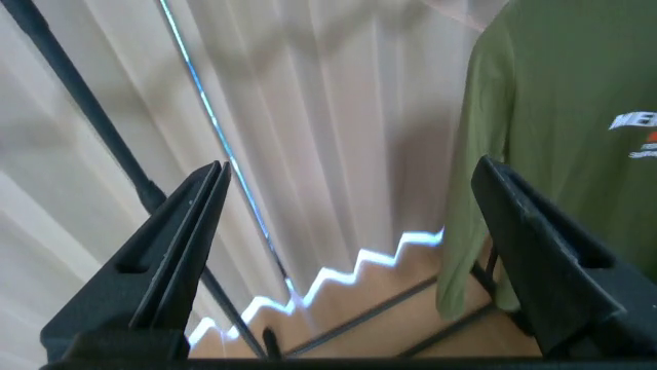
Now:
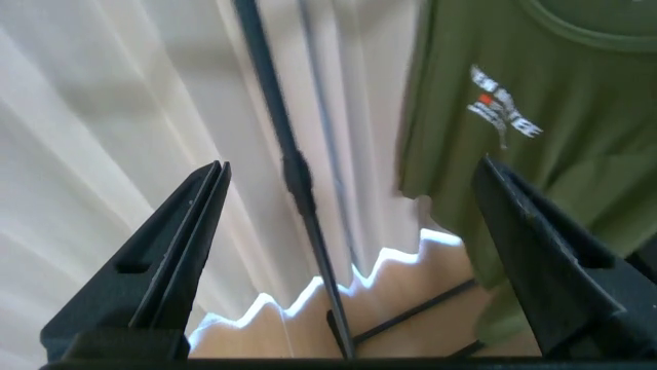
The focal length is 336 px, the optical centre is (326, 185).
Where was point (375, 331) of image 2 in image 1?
[308, 349]
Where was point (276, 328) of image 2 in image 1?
[215, 350]
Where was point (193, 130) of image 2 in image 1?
[97, 164]
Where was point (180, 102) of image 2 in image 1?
[80, 141]
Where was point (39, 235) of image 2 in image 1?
out of view
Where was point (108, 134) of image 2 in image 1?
[14, 170]
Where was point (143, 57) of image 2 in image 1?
[38, 104]
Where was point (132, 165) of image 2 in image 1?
[43, 197]
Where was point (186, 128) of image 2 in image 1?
[90, 163]
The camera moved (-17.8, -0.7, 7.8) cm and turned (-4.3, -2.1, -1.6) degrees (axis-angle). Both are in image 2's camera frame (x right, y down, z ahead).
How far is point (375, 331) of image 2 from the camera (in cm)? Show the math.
Same point in image 1: (308, 349)
Lens distortion: small
With the camera's turn undone = (308, 349) rotated by (4.3, 2.1, 1.6) degrees = (317, 318)
Disparity in x = 317 - 375 = -58 px
Pixels from centre = 317 - 326 = -9 px
Depth = (focal length * move right - pixels from centre * move ahead) / disparity = (336 * (-17.8) - (-9) * 7.8) / (-58) = (-5980.8 - (-70.2)) / (-58) = -5910.6 / (-58) = 101.9 cm
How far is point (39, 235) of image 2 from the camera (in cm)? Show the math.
Same point in image 1: out of view, so can't triangulate
Estimated depth ~ 58.9 cm
